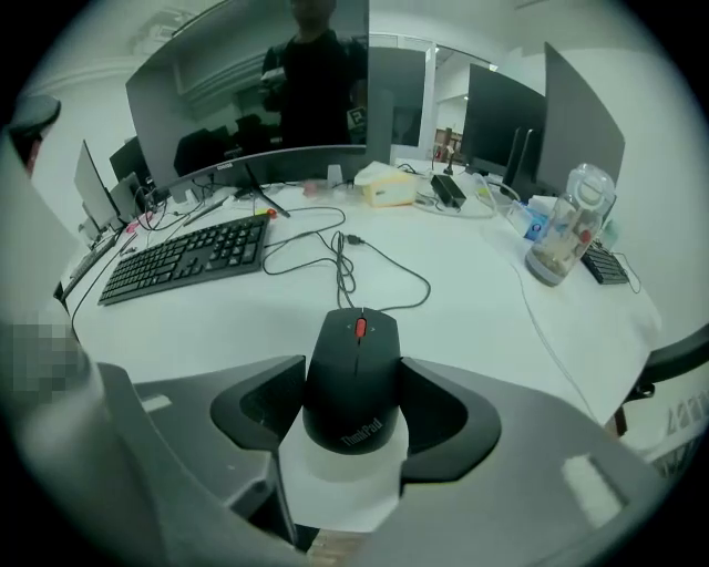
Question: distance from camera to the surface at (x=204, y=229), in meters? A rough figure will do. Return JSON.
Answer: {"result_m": 0.25}

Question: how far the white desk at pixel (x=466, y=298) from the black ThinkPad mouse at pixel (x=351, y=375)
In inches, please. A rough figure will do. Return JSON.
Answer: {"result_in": 7}

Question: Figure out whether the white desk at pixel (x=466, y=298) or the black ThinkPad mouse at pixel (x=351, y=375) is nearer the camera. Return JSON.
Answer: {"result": "black ThinkPad mouse"}

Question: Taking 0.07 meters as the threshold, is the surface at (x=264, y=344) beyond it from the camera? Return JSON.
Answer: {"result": true}

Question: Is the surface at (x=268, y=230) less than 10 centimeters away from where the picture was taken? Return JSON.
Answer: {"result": false}

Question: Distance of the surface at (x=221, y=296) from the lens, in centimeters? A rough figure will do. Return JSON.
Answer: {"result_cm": 18}

